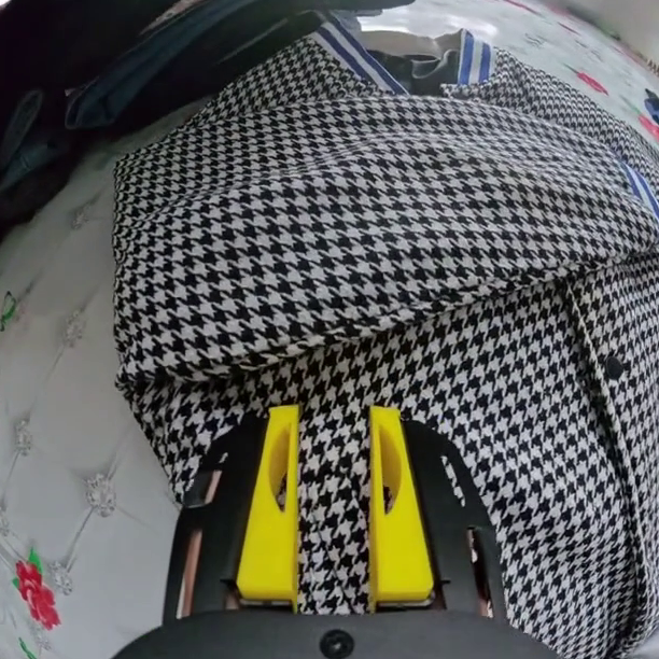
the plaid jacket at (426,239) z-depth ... 17.0 centimeters
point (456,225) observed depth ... 17.3 centimeters
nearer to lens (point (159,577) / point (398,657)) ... point (398,657)
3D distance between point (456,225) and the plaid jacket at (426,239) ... 2.3 centimeters
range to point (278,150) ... 21.1 centimeters
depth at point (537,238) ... 17.3 centimeters
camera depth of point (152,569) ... 15.1 centimeters
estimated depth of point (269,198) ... 17.3 centimeters
